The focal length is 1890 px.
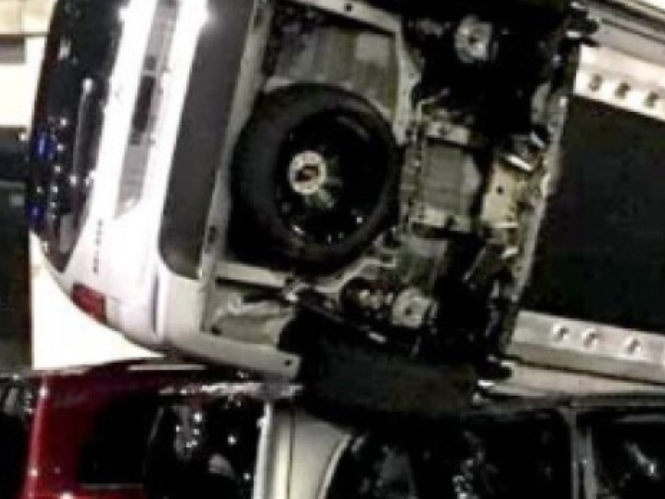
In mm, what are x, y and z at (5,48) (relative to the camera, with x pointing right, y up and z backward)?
(-4096, 2537, -24778)

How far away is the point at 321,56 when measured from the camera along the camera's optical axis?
22.4 feet

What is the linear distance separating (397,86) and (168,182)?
0.96m

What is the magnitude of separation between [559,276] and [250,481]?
159cm

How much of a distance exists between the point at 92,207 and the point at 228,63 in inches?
32.6

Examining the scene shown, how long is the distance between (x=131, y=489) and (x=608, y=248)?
2260mm

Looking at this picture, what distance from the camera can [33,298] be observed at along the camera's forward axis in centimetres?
2394

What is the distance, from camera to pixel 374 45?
6.93m

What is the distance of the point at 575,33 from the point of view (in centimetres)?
708

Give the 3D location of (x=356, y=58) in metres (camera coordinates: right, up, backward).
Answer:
(0.09, 0.69, -6.90)

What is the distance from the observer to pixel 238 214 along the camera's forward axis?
21.8 feet

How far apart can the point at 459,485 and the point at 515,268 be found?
1.01 m

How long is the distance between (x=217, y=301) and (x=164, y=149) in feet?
1.84

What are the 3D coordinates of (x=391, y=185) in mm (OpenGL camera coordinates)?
(217, 232, -6906)

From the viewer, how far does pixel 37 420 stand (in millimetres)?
8149

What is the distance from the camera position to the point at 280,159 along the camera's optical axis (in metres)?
6.65

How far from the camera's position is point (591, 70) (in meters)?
7.20

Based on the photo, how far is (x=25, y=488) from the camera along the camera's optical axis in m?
8.06
